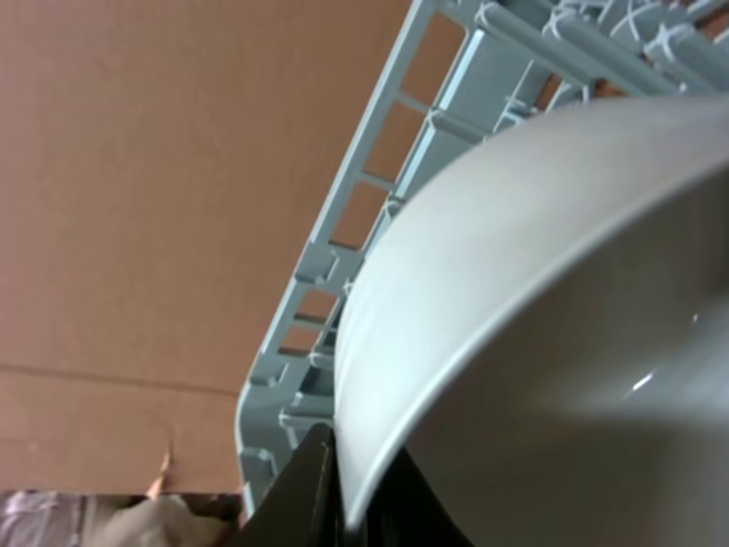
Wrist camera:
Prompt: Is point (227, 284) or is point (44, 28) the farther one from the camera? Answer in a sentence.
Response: Of the pair point (227, 284) and point (44, 28), the one farther out is point (227, 284).

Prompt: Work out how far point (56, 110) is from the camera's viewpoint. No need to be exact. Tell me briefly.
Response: In camera coordinates, point (56, 110) has a depth of 33 centimetres.

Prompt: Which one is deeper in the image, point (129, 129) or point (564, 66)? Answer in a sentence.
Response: Depth comparison of point (564, 66) and point (129, 129): the farther is point (129, 129).

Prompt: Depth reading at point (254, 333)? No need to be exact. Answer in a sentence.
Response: The estimated depth of point (254, 333) from the camera is 47 centimetres.

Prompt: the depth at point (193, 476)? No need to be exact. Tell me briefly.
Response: The image puts point (193, 476) at a depth of 53 centimetres.

